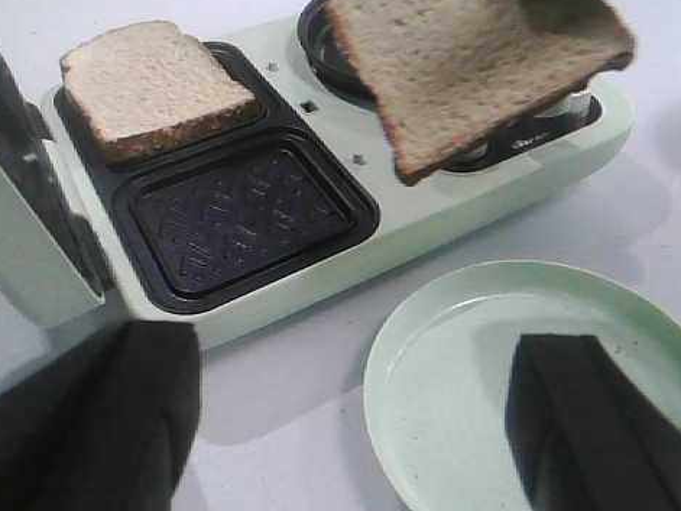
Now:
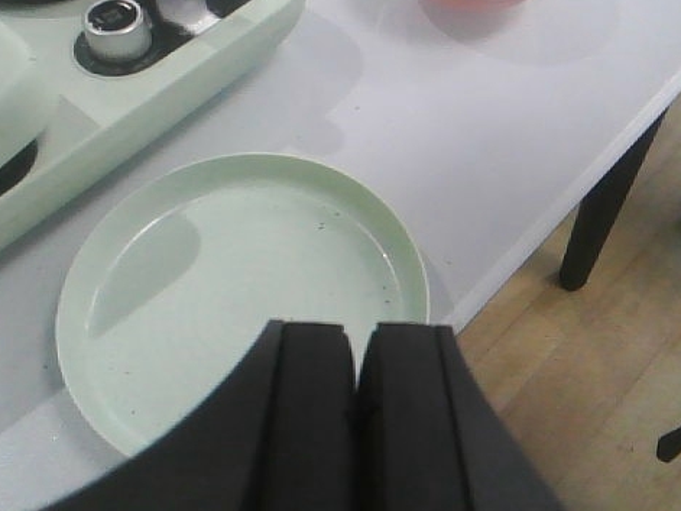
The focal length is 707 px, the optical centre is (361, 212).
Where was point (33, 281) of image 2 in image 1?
[342, 334]
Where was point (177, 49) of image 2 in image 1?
[508, 159]
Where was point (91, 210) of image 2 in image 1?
[399, 285]
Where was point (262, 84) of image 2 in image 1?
[566, 208]
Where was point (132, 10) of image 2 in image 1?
hidden
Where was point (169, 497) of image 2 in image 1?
on the gripper
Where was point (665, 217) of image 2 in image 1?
out of view
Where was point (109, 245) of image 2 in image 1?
[415, 317]
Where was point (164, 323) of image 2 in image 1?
[454, 401]
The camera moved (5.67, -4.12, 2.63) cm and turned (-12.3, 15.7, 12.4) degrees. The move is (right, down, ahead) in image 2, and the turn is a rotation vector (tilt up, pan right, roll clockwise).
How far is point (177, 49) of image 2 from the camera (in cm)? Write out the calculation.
Match in image 1: (508, 159)
Lens distortion: small
Without the rotation = (508, 159) rotated by (12.3, -15.7, -12.4) degrees = (283, -7)
Shift in x = 283 - 177 = 106 px
Pixels from centre = 283 - 361 = -78 px
Depth = (focal length · move right - pixels from centre · move ahead) / shift = (707 · 5.67 - (-78) · 2.63) / 106 = (4008.69 - (-205.14)) / 106 = 4213.83 / 106 = 39.8 cm
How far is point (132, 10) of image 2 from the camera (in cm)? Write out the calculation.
Match in image 1: hidden, so can't triangulate
Depth ≈ 39.0 cm
